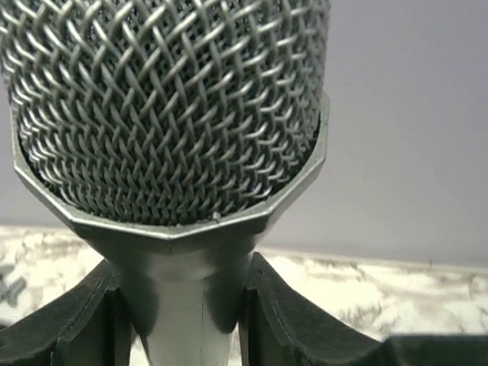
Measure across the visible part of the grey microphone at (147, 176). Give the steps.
Real size: about 5.1 cm
Edge pixels: (20, 176), (314, 176)
Apparent size = 314 - 20 = 294 px
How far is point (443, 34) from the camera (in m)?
0.397
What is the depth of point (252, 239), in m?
0.081
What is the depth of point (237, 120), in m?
0.064
